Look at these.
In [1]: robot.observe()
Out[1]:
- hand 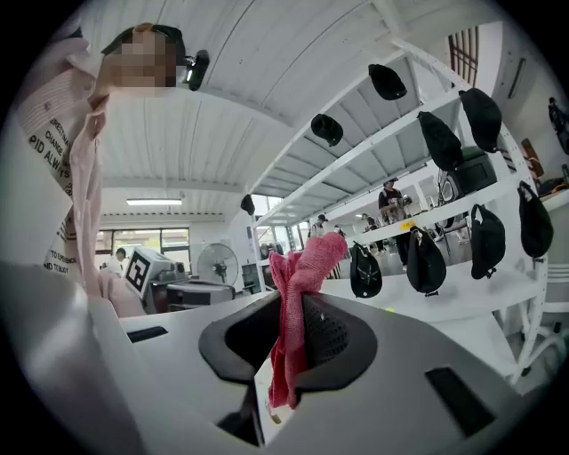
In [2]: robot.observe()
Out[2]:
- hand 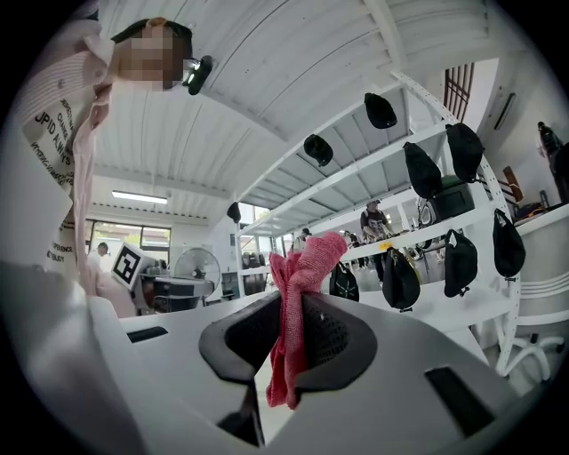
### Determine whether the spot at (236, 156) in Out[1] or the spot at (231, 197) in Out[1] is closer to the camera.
spot at (236, 156) in Out[1]

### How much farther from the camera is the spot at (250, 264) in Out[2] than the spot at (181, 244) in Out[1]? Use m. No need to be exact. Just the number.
1.1

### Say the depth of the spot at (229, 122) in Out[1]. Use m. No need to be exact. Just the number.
1.5

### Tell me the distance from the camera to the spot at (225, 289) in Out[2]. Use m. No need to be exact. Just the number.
3.7

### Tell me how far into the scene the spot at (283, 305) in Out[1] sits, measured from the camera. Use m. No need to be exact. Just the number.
0.1

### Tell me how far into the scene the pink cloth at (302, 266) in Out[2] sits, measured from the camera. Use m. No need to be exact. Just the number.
0.1

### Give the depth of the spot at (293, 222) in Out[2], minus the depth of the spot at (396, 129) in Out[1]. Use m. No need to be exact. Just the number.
1.0

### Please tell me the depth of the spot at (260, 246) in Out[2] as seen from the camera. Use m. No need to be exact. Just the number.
5.2

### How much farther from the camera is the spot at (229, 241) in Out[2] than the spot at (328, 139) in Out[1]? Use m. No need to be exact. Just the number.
3.8

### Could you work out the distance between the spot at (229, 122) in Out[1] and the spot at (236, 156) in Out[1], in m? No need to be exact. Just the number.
0.7

